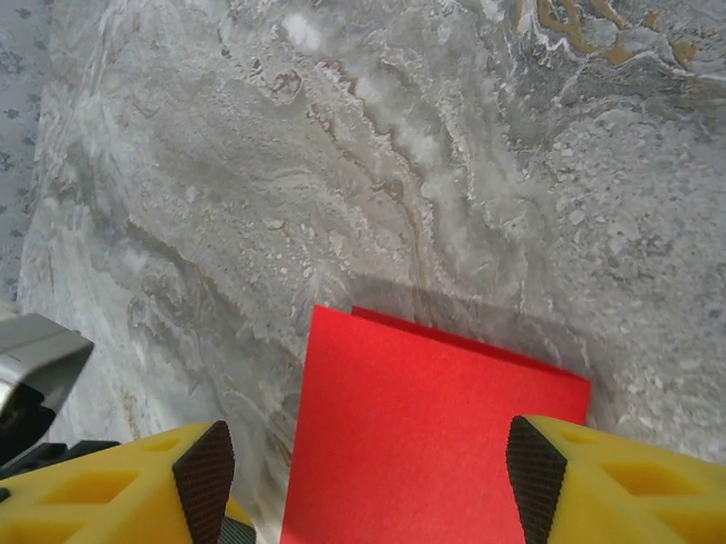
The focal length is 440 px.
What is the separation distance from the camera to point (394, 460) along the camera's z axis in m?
0.142

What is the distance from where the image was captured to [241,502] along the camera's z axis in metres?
0.216

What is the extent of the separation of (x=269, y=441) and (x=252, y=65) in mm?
189

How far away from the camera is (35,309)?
458 millimetres

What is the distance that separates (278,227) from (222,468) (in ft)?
0.441

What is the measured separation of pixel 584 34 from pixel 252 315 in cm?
17.5

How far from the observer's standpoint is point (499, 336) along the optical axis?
0.137m

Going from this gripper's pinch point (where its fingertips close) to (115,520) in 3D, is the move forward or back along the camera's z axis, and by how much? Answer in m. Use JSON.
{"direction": "back", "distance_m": 0.037}

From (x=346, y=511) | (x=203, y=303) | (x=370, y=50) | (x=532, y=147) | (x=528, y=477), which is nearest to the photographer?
(x=528, y=477)

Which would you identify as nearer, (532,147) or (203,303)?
(532,147)

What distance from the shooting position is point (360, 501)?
0.494 ft

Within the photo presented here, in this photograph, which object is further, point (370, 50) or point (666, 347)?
point (370, 50)

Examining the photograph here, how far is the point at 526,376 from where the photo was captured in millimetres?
118

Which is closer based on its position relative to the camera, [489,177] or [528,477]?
[528,477]

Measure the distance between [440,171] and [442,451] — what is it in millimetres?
91

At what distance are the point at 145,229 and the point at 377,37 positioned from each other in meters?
0.208

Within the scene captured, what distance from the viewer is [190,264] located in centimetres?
26.0

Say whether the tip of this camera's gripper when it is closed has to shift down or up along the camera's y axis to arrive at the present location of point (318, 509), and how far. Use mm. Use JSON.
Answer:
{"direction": "down", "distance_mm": 52}

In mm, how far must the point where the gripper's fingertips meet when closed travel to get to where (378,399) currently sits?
53

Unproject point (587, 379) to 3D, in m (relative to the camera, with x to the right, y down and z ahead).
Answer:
(0.061, 0.029, 0.120)

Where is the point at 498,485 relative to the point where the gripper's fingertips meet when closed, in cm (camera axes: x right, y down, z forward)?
(3.7, 2.5, 3.1)

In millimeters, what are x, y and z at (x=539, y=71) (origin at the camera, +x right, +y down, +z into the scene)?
(53, -61, 133)

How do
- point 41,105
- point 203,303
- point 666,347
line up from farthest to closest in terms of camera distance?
point 41,105 → point 203,303 → point 666,347

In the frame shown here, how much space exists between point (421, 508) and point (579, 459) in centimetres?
8.1

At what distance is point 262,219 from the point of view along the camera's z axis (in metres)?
0.217

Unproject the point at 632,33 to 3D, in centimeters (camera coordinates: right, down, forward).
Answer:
(7.2, -6.4, 11.7)

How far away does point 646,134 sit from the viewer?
0.374ft
